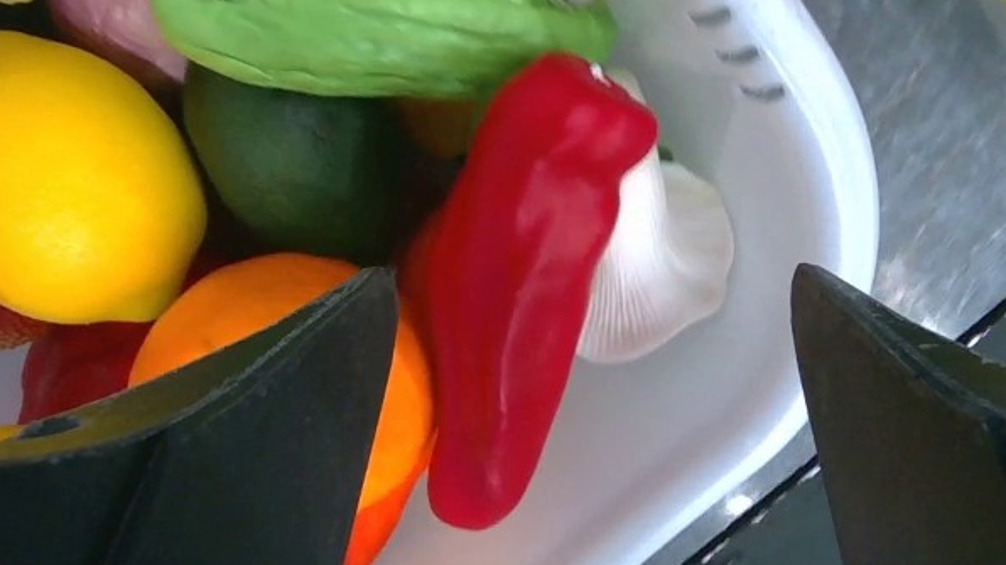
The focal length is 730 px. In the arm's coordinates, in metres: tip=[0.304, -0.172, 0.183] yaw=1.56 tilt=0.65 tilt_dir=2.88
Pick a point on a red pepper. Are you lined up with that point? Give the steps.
Red pepper: pixel (512, 242)
Spot straight below the gripper: (565, 221)
Gap right in the picture ≈ -0.014 m
Gap up in the picture ≈ -0.004 m
Picture right, in the arm's axes = (cos(yaw), sin(yaw)) = (cos(1.56), sin(1.56)) = (0.011, 1.000)
Picture up, in the arm's axes = (-sin(yaw), cos(yaw)) = (-1.000, 0.011)
Move = gap right × picture right + gap up × picture up = -0.014 × (0.011, 1.000) + (-0.004) × (-1.000, 0.011) = (0.004, -0.014) m
New position = tip + move = (0.304, -0.172) + (0.004, -0.014) = (0.308, -0.186) m
Length of the move = √(0.004² + (-0.014)²) = 0.015 m
Lined up (within 0.02 m)? 0.015 < 0.02, so yes
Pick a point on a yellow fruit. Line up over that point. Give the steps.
Yellow fruit: pixel (59, 206)
Spot straight below the gripper: (565, 221)
Gap right in the picture ≈ -0.129 m
Gap up in the picture ≈ 0.004 m
Picture right, in the arm's axes = (cos(yaw), sin(yaw)) = (cos(1.56), sin(1.56)) = (0.011, 1.000)
Picture up, in the arm's axes = (-sin(yaw), cos(yaw)) = (-1.000, 0.011)
Move = gap right × picture right + gap up × picture up = -0.129 × (0.011, 1.000) + 0.004 × (-1.000, 0.011) = (-0.005, -0.129) m
New position = tip + move = (0.304, -0.172) + (-0.005, -0.129) = (0.299, -0.301) m
Length of the move = √((-0.005)² + (-0.129)²) = 0.129 m
Lined up before moving (within 0.02 m)? 0.129 ≥ 0.02, so no
